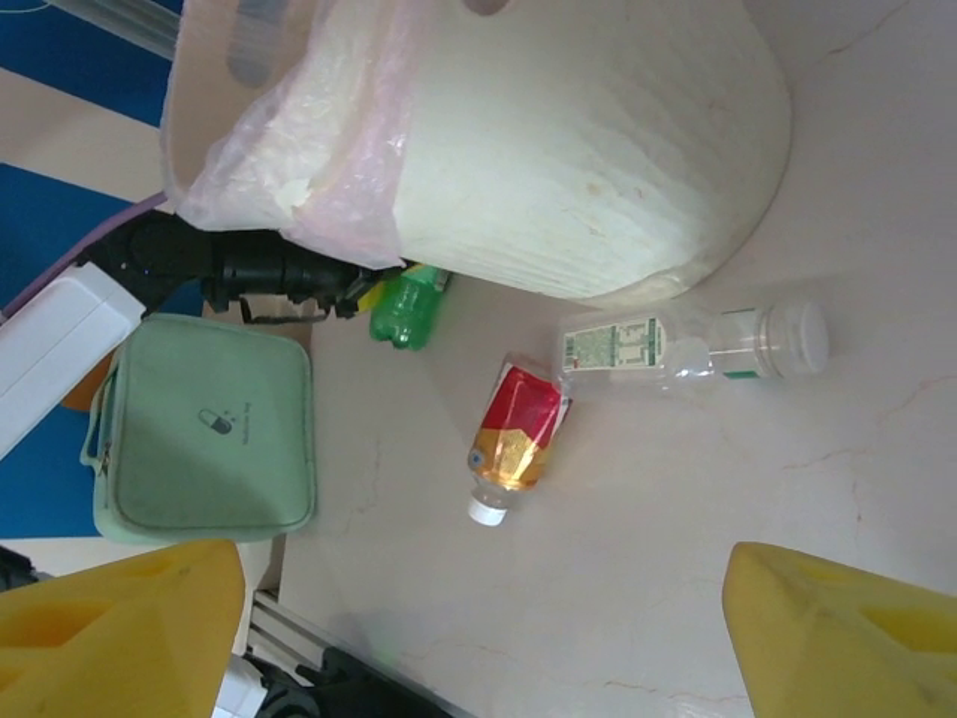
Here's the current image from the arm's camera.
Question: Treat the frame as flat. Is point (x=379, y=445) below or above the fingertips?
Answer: Point (x=379, y=445) appears above the fingertips in the frame.

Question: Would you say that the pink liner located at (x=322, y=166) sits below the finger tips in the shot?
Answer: No.

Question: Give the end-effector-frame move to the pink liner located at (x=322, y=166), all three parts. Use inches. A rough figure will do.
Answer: Head 2 inches to the left, 2 inches up and 6 inches forward.

